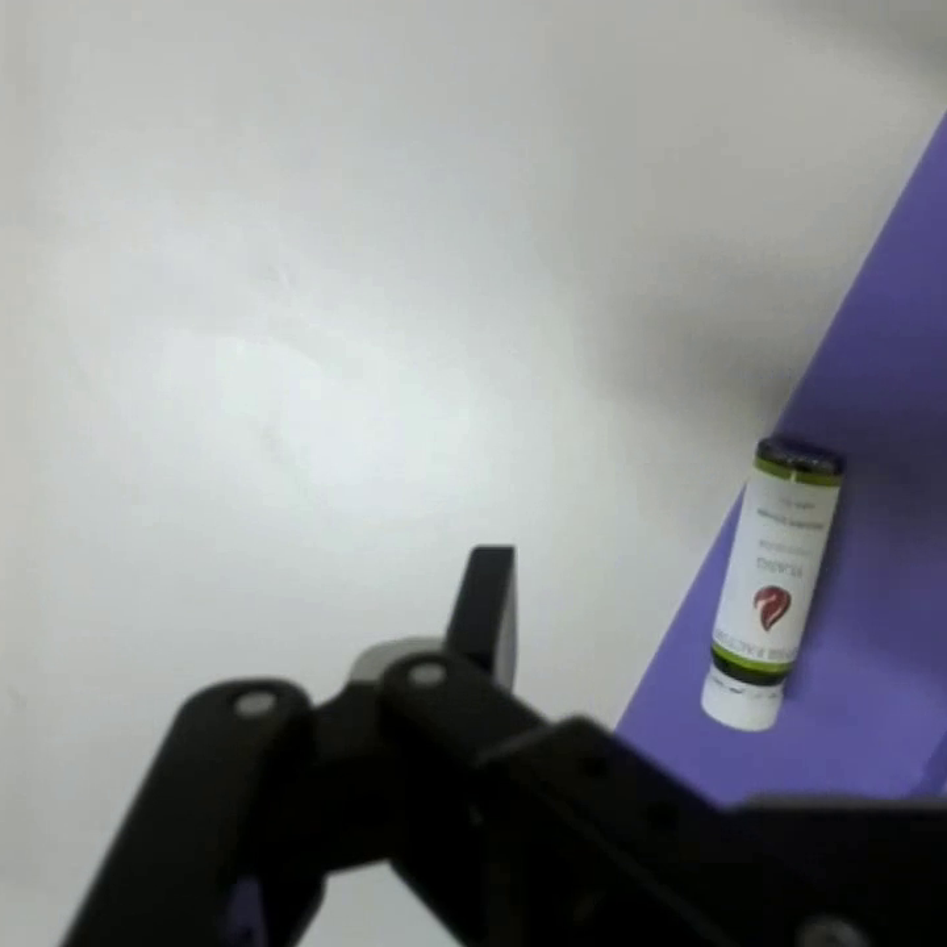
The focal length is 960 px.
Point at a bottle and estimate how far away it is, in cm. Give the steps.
Pixel: (768, 578)
Edges: (732, 727), (804, 444)
Size in the image = √((804 - 732)² + (727 - 444)²) = 292 px
True size ≈ 8.2 cm
Distance = focal length × true size / size in the image = 960 × 8.2 / 292 = 27.0 cm
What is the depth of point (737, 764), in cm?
29.3
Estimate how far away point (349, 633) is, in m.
0.293
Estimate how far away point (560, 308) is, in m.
0.267
